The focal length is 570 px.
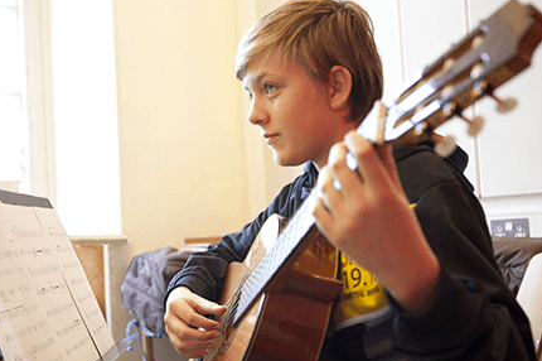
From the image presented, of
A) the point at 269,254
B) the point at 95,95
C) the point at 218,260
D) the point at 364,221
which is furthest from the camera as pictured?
the point at 95,95

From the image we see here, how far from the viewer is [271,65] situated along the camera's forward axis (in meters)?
1.03

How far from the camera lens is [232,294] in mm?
1159

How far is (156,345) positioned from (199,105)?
128 centimetres

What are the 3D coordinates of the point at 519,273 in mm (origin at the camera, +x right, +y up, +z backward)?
(656, -246, -1525)

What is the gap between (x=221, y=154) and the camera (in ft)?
10.3

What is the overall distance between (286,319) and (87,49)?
250cm

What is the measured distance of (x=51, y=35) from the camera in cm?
306

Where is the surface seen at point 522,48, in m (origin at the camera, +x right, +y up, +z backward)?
(0.22, 0.11, -0.51)

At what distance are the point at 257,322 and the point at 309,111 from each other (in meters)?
0.39

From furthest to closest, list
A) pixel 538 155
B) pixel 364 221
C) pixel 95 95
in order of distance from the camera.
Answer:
pixel 95 95 → pixel 538 155 → pixel 364 221

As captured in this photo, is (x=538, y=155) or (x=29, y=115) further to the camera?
(x=29, y=115)

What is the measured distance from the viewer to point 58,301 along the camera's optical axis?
92 cm

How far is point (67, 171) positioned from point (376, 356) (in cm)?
253

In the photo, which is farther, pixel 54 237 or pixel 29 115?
pixel 29 115

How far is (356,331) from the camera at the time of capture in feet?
2.75

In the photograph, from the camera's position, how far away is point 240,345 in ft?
2.94

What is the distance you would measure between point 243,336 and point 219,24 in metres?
2.56

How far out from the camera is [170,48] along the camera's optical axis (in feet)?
9.92

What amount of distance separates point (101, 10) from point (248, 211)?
4.28 feet

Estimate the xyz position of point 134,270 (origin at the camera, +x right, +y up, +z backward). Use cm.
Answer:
(-63, -42, -258)

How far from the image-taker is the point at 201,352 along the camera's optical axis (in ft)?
3.56
